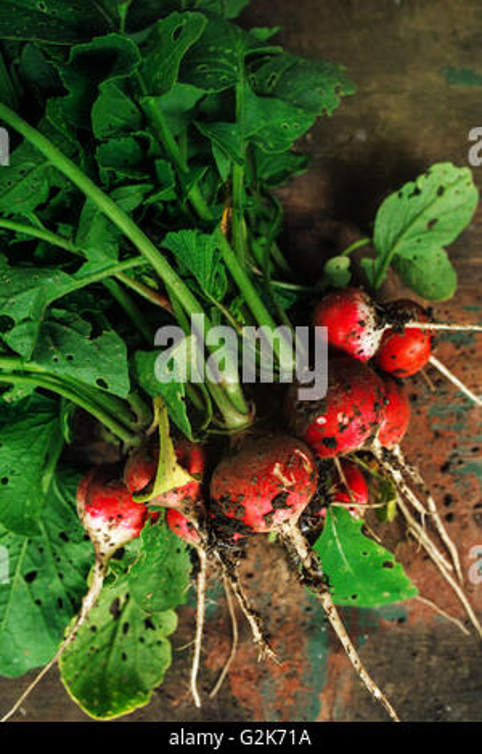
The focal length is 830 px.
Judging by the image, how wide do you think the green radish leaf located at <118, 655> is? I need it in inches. 1.7 in
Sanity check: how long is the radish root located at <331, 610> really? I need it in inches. 2.8 in
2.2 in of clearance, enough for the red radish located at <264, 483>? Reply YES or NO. YES
